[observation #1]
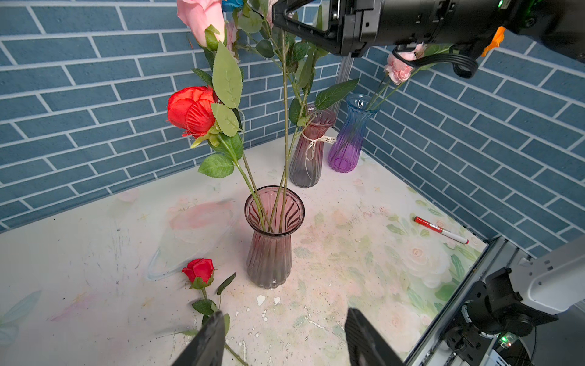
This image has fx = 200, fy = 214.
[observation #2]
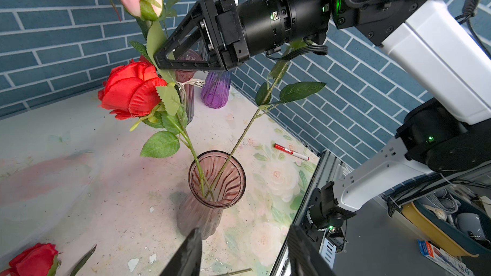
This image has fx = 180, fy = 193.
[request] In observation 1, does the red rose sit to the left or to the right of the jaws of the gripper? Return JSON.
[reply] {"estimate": "left"}
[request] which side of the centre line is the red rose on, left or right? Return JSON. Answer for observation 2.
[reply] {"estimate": "left"}
